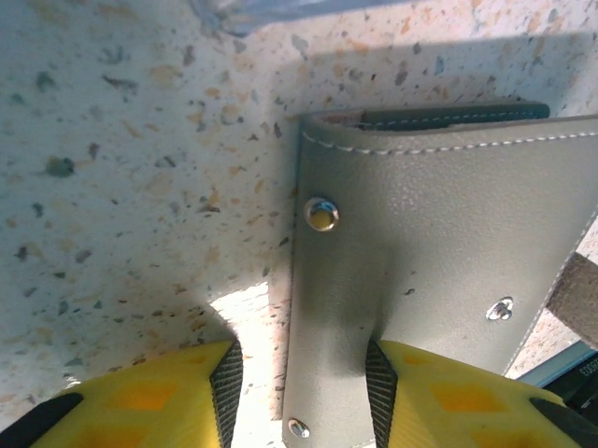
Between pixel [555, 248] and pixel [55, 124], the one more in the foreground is pixel [55, 124].
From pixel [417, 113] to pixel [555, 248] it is 55 millimetres.
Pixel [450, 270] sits 83 millimetres from the camera.
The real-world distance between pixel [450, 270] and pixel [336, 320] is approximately 29 millimetres.
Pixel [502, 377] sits 68 millimetres from the camera.
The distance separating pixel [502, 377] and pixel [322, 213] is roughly 46 millimetres.
